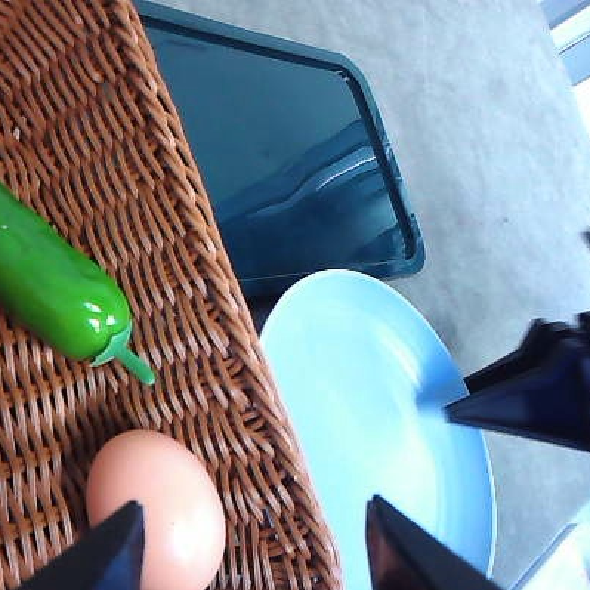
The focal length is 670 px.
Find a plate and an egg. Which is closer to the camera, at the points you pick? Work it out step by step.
Plate: at (365, 373), depth ≈ 40.7 cm
Egg: at (145, 466), depth ≈ 22.7 cm
Comparison: 22.7 < 40.7
Answer: egg
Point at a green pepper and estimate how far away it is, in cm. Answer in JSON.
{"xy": [3, 247], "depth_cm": 22.4}
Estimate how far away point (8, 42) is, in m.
0.27
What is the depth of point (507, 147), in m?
0.69
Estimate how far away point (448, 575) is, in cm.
9.4
